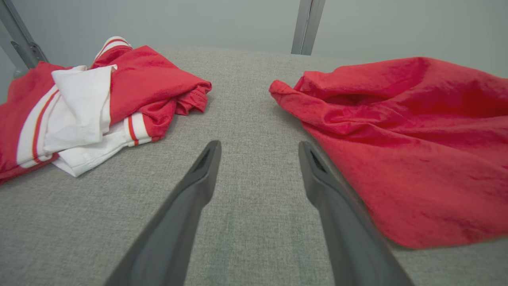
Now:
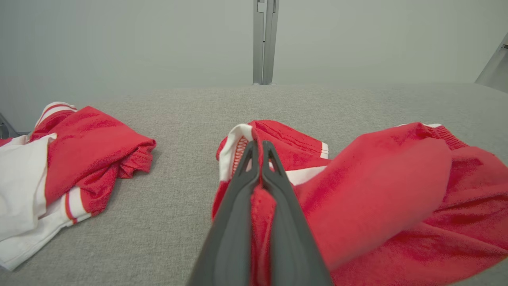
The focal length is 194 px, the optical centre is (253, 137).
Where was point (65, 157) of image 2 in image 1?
[128, 85]
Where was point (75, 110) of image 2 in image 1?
[133, 48]
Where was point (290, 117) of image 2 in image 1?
hidden
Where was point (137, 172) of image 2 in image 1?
[193, 110]
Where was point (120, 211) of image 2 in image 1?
[177, 141]
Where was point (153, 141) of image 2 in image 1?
[210, 84]
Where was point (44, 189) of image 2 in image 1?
[109, 109]
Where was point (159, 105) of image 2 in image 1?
[207, 59]
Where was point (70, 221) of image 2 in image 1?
[132, 142]
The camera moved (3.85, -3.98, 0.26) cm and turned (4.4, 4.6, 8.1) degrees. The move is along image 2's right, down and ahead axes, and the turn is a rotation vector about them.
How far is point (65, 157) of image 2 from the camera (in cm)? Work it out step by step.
Same point in image 1: (128, 85)
Lens distortion: too large to triangulate
Estimated depth ≈ 18.6 cm
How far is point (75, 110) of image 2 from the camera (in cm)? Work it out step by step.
Same point in image 1: (133, 48)
Lens distortion: too large to triangulate
Estimated depth ≈ 25.9 cm
